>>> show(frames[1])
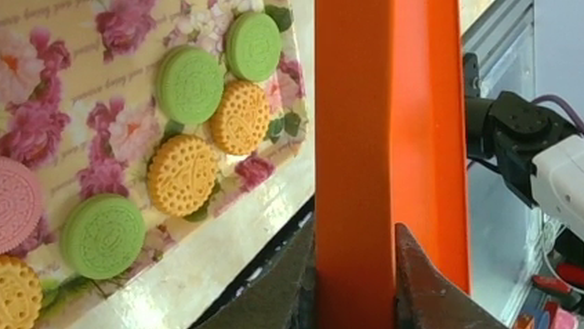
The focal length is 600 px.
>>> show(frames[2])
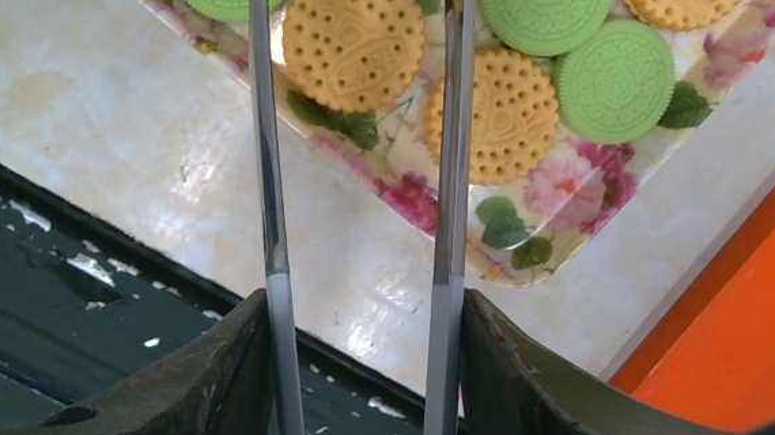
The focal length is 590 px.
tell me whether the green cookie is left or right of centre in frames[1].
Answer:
left
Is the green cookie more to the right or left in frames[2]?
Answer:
right
